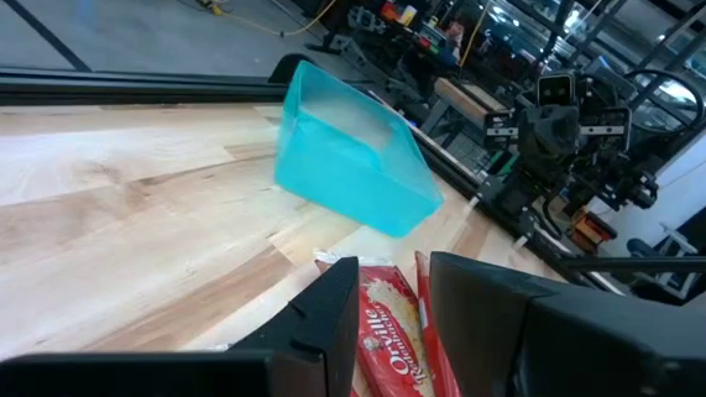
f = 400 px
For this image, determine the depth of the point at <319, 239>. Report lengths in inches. 15.2 inches
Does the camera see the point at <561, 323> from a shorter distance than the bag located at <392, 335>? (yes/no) yes
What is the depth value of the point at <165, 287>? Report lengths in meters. 0.252 meters
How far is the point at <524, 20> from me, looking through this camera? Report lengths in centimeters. 392.1 centimeters
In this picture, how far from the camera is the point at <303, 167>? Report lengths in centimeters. 41.2 centimeters
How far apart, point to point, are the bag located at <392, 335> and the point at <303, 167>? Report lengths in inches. 7.4 inches
